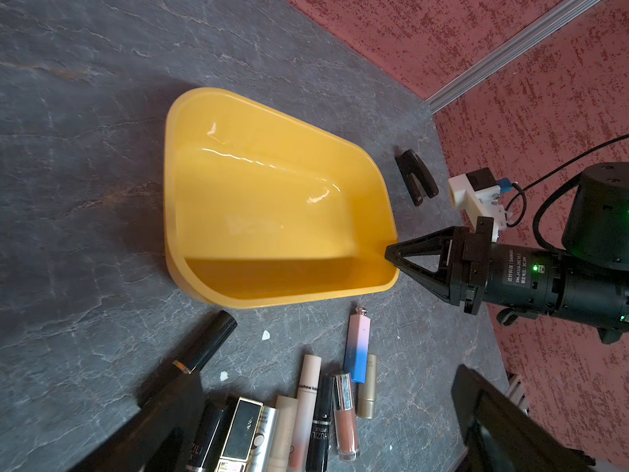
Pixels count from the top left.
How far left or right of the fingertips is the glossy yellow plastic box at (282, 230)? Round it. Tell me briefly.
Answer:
Roughly 5 cm left for the glossy yellow plastic box.
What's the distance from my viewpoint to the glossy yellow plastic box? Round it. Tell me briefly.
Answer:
Estimated at 30 cm.
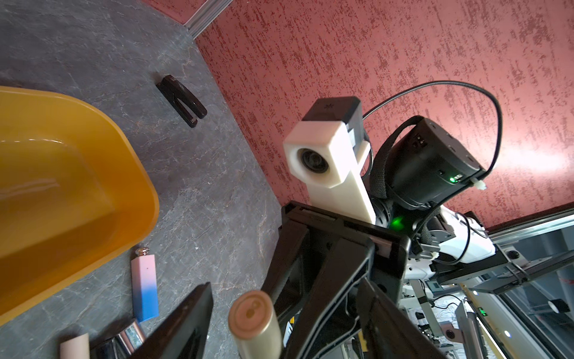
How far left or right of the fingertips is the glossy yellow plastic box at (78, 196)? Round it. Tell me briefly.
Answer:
Roughly 24 cm left for the glossy yellow plastic box.
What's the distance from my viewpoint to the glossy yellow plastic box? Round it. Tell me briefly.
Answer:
Estimated at 24 cm.
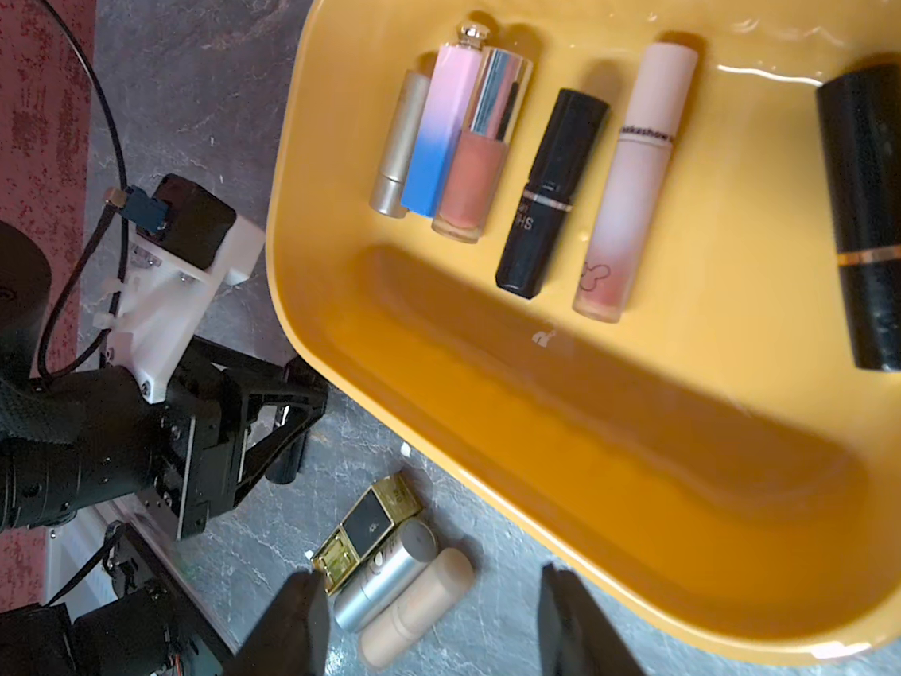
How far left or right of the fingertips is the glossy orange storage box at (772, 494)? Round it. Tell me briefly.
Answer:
Roughly 12 cm right for the glossy orange storage box.
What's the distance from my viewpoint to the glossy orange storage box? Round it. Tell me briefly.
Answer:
Estimated at 18 cm.
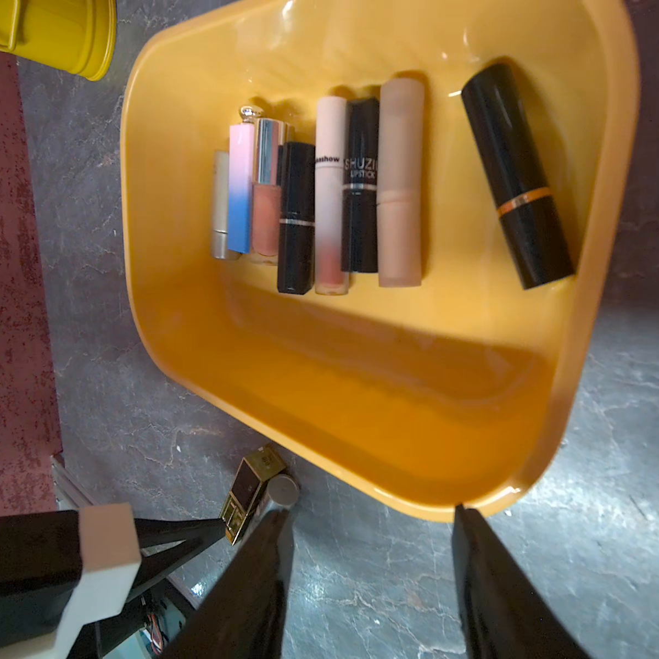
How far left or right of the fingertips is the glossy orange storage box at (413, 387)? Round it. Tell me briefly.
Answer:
Roughly 2 cm right for the glossy orange storage box.
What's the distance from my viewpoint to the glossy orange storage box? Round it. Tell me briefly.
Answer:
Estimated at 19 cm.
